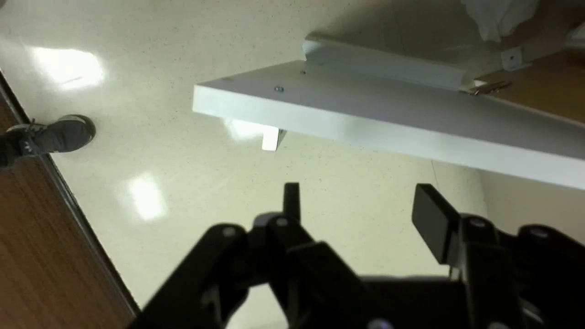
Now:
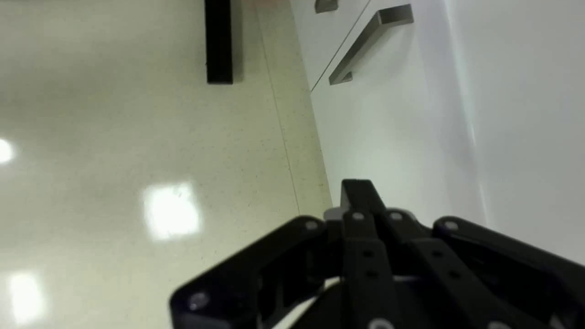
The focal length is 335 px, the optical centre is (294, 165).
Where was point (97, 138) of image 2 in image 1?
[196, 13]
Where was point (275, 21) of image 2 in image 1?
out of view
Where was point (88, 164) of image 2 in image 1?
[193, 42]
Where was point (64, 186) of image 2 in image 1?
[176, 67]
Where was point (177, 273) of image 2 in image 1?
[290, 140]
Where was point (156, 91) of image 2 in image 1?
out of view
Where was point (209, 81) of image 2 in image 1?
out of view
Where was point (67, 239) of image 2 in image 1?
[189, 117]
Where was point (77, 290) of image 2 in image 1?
[207, 162]
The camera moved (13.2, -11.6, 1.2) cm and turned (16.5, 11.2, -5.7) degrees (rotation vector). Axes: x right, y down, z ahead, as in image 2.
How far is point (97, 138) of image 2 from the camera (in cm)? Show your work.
Match in image 1: (196, 13)
Lens distortion: small
With the camera's turn undone = (196, 13) rotated by (-16.5, -11.2, 5.7) degrees = (143, 100)
Parallax in x = 143 - 97 = 46 px
Pixels from centre = 143 - 294 = -151 px
Depth = (focal length * move right - pixels from centre * move ahead) / parallax = (335 * 13.2 - (-151) * 1.2) / 46 = (4422 - (-181.2)) / 46 = 4603.2 / 46 = 100.1 cm
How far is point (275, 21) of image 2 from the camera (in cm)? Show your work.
Match in image 1: out of view, so can't triangulate
Depth: about 103.7 cm
